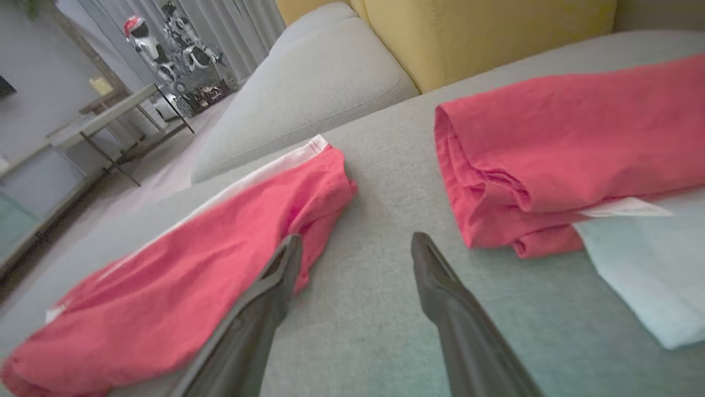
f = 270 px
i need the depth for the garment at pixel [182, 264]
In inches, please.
9.2 inches
